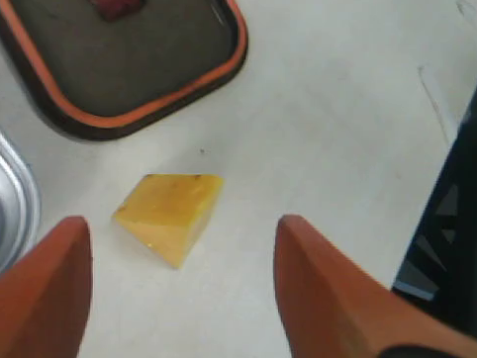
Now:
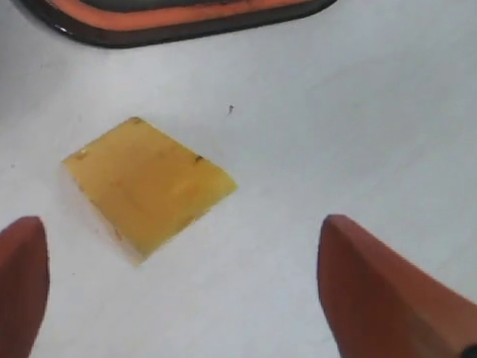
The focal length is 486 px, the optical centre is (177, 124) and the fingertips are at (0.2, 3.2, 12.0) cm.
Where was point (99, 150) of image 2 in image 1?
[133, 200]
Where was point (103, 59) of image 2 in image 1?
[116, 146]
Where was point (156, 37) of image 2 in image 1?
[144, 122]
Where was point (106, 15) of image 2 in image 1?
[113, 119]
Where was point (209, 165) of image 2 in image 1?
[206, 176]
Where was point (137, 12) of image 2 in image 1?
[129, 111]
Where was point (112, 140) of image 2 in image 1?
[139, 191]
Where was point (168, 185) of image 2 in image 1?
[185, 195]
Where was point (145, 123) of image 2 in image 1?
[155, 174]
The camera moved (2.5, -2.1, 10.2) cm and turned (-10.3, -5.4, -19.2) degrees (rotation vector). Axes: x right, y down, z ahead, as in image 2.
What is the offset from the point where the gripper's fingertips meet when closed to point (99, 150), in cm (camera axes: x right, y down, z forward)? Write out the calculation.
Same point in image 1: (133, 200)
Lens distortion: small
Corrected for the turn = (133, 200) rotated by (10.3, 5.4, 19.2) degrees = (171, 103)
Disparity in x = 171 - 99 = 72 px
Pixels from centre = 171 - 177 = -6 px
Depth = (focal length * move right - pixels from centre * move ahead) / disparity = (486 * 2.5 - (-6) * 10.2) / 72 = (1215 - (-61.2)) / 72 = 1276.2 / 72 = 17.7 cm
Right of the camera = (x - centre x) * depth / focal length = (99 - 177) * 17.7 / 486 = -2.8 cm
Down from the camera = (y - centre y) * depth / focal length = (150 - 124) * 17.7 / 486 = 0.9 cm
Offset = (right, down, depth) - fingertips = (-2.8, 0.9, 17.7) - (0.2, 3.2, 12.0) = (-3.0, -2.3, 5.7) cm
If I closed now, would that point be between the fingertips? no
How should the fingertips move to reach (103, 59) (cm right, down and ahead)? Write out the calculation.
Same point in image 1: (116, 146)
Lens distortion: small
Corrected for the turn = (116, 146) rotated by (10.3, 5.4, 19.2) degrees = (172, 46)
Disparity in x = 172 - 103 = 69 px
Pixels from centre = 172 - 177 = -5 px
Depth = (focal length * move right - pixels from centre * move ahead) / disparity = (486 * 2.5 - (-5) * 10.2) / 69 = (1215 - (-51)) / 69 = 1266 / 69 = 18.3 cm
Right of the camera = (x - centre x) * depth / focal length = (103 - 177) * 18.3 / 486 = -2.8 cm
Down from the camera = (y - centre y) * depth / focal length = (59 - 124) * 18.3 / 486 = -2.4 cm
Offset = (right, down, depth) - fingertips = (-2.8, -2.4, 18.3) - (0.2, 3.2, 12.0) = (-3.0, -5.6, 6.3) cm
If I closed now, would that point be between the fingertips? no
